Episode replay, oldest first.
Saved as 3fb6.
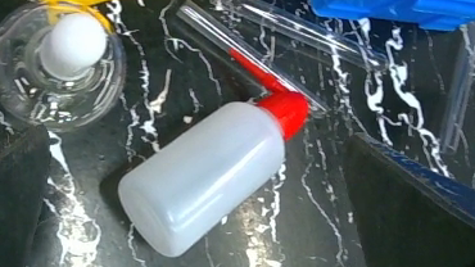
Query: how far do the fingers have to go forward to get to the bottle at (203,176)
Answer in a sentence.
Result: Along the gripper's pointing direction, the bottle at (203,176) lies ahead of the fingertips by 6.8 centimetres.
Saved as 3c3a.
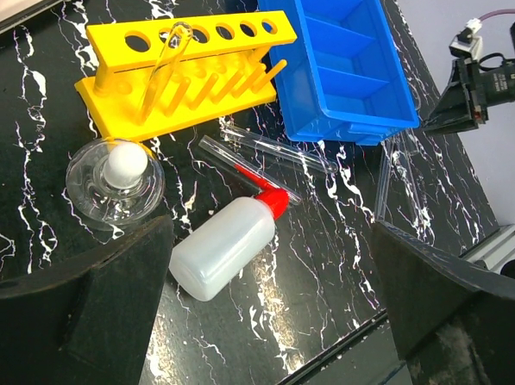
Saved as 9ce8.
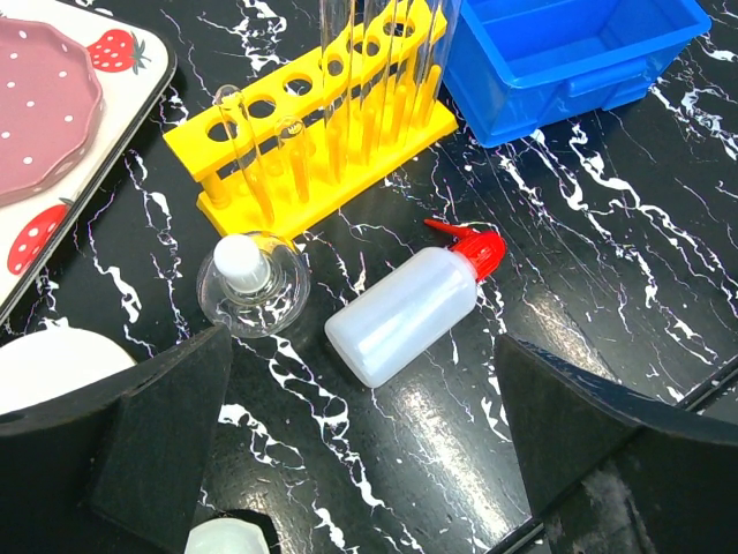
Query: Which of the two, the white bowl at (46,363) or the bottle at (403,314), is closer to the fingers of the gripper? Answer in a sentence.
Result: If you compare the white bowl at (46,363) and the bottle at (403,314), the one nearest the gripper jaws is the bottle.
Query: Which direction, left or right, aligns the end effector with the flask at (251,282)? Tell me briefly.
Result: The flask at (251,282) lies to the gripper's left.
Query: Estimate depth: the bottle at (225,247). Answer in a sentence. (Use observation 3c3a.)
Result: The camera sees the bottle at (225,247) at a depth of 31.3 centimetres.
